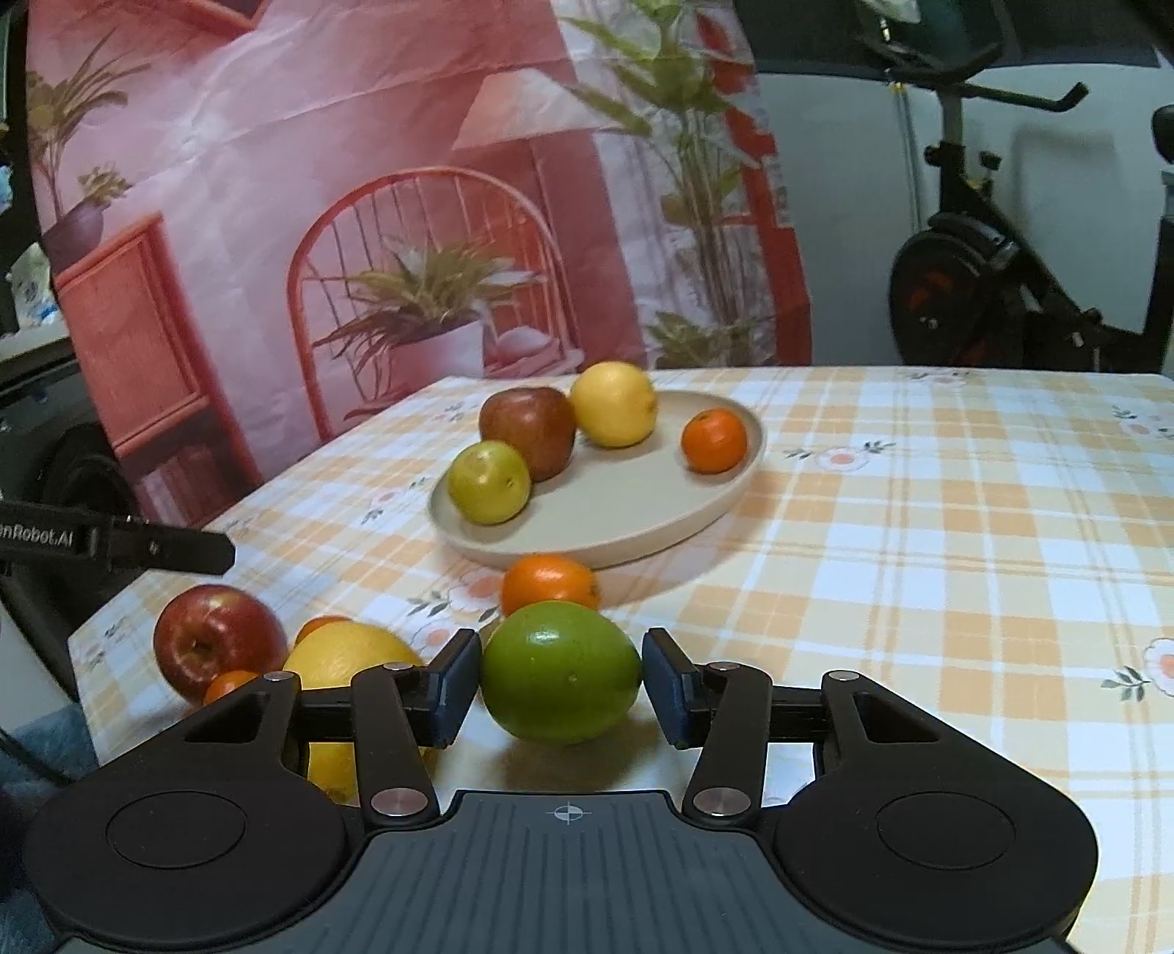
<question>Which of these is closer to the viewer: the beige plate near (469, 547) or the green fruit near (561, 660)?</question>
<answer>The green fruit.</answer>
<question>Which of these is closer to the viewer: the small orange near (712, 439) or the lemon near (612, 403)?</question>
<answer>The small orange.</answer>
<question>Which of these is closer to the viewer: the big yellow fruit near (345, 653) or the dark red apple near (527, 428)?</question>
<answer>The big yellow fruit.</answer>
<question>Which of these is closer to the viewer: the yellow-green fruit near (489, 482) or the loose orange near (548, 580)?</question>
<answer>The loose orange.</answer>
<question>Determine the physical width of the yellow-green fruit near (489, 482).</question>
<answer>4.7 cm.</answer>
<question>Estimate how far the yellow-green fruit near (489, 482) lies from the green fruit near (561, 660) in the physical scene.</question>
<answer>17.8 cm.</answer>
